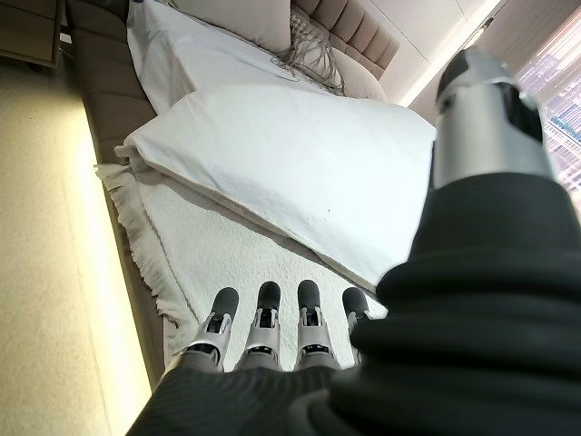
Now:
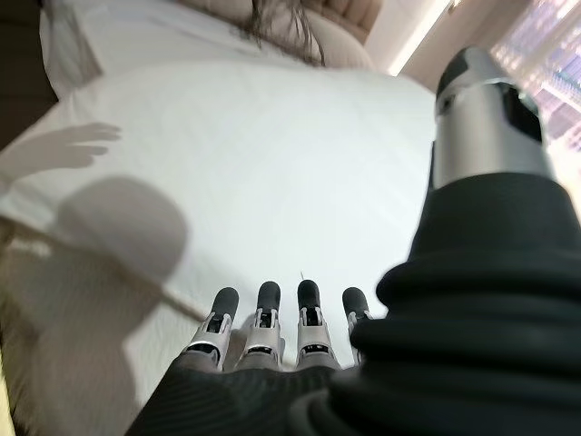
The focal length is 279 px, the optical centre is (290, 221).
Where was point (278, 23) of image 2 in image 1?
[309, 56]
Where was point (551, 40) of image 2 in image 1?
[551, 88]
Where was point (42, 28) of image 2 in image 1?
[130, 43]
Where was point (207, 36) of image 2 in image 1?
[256, 64]
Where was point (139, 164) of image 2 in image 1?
[232, 148]
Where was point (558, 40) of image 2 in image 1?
[557, 89]
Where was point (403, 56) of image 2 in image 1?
[414, 92]
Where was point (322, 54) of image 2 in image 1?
[343, 84]
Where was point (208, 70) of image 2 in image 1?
[269, 92]
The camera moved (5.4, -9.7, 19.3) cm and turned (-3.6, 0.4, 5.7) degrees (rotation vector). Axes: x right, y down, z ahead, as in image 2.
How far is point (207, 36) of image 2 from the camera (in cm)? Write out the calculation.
Same point in image 1: (256, 64)
Lens distortion: small
Corrected for the turn = (256, 64) rotated by (3.6, -0.4, -5.7) degrees = (236, 44)
Shift in x = 236 - 207 = 29 px
Pixels from centre = 236 - 290 = -54 px
Depth = (focal length * move right - pixels from centre * move ahead) / shift = (279 * 5.4 - (-54) * 19.3) / 29 = (1506.6 - (-1042.2)) / 29 = 2548.8 / 29 = 87.9 cm
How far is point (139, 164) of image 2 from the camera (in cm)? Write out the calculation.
Same point in image 1: (232, 148)
Lens distortion: small
Corrected for the turn = (232, 148) rotated by (3.6, -0.4, -5.7) degrees = (221, 135)
Shift in x = 221 - 139 = 82 px
Pixels from centre = 221 - 290 = -69 px
Depth = (focal length * move right - pixels from centre * move ahead) / shift = (279 * 5.4 - (-69) * 19.3) / 82 = (1506.6 - (-1331.7)) / 82 = 2838.3 / 82 = 34.6 cm
